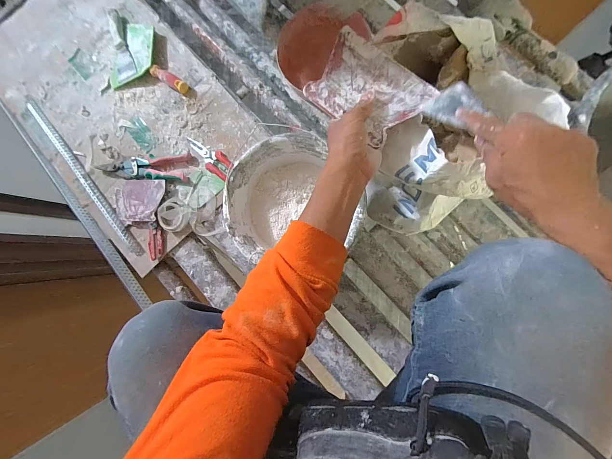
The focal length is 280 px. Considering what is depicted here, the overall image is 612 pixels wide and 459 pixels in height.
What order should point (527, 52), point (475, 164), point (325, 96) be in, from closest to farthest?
point (475, 164)
point (325, 96)
point (527, 52)

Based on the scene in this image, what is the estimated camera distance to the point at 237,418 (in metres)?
0.218

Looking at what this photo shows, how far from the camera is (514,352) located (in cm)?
20.8

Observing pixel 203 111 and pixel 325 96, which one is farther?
pixel 203 111

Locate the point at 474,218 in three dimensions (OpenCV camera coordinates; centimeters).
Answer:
(36.9, -2.4, 60.1)

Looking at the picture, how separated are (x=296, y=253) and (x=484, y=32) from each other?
43.9 centimetres

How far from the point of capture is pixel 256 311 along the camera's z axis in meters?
0.284

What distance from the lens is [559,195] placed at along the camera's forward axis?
25.1 cm

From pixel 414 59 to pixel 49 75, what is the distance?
90.4cm

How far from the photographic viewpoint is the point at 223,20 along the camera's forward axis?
0.705 metres

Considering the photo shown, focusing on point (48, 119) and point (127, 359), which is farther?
point (48, 119)

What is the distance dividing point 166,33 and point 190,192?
1.387 ft

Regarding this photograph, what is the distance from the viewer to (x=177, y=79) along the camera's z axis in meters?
0.676

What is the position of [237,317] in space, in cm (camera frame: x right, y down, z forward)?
(-7.0, 9.1, 28.4)

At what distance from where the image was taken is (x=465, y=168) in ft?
1.109

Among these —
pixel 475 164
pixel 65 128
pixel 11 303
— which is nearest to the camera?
pixel 475 164

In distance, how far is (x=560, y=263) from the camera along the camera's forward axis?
208 millimetres

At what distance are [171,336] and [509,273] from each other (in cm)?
31.9

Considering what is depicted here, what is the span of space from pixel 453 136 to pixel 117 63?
2.665 feet

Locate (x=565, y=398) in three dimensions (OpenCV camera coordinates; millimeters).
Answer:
(187, 122, 198)

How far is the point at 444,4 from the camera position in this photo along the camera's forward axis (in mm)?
646

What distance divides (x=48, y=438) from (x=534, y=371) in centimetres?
100.0
